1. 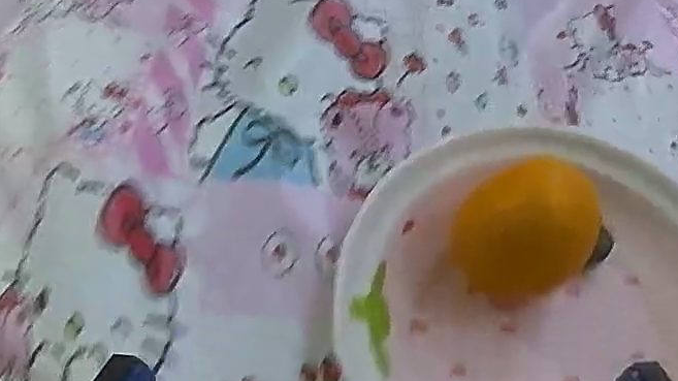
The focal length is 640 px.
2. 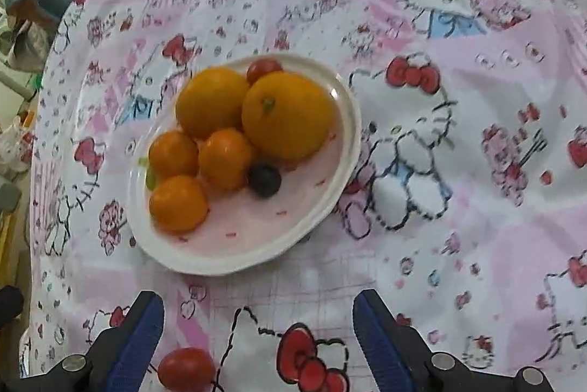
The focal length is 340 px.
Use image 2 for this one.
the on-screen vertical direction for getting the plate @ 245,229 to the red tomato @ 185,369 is down
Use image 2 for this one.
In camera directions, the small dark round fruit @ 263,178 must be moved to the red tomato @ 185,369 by 0.050 metres to the left, 0.124 metres down and 0.040 metres back.
